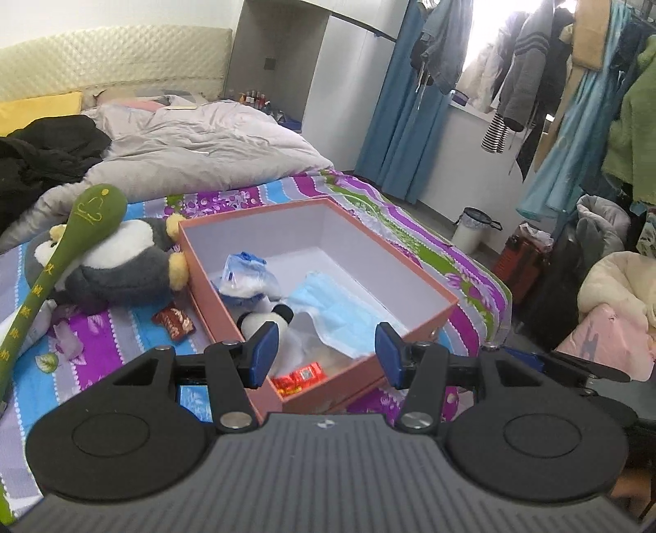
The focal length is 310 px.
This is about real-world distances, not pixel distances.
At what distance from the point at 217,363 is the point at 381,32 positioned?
8.114 ft

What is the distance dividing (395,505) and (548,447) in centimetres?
3.5

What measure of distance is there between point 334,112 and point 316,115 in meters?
0.174

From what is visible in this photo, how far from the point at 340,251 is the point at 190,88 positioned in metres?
1.727

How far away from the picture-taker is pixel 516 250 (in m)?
1.475

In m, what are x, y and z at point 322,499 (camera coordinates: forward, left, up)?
(0.039, 0.001, -0.040)

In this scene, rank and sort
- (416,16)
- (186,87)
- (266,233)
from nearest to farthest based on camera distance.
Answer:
(266,233) < (186,87) < (416,16)

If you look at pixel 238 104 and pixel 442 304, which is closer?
pixel 442 304

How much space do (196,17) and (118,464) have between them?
2.209m

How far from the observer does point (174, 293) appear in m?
0.469

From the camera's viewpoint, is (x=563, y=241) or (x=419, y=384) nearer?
(x=419, y=384)

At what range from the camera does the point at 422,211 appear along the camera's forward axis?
2.424 m

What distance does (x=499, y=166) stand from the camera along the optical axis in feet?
6.307

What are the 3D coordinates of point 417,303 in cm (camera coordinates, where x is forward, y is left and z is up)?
(49.2, -14.9, -7.6)

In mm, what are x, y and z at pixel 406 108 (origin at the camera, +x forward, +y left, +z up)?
(2153, -611, 1165)

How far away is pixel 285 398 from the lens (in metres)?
0.252

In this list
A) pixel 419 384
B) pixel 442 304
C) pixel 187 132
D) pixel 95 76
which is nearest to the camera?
pixel 419 384

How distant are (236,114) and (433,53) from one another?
0.969 meters

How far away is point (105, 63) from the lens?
113.4 cm

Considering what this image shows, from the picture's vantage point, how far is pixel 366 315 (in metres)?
0.459

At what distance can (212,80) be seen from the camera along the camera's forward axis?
1.694m

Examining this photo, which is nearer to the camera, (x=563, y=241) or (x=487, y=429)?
(x=487, y=429)

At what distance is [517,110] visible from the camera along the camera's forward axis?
80.6cm
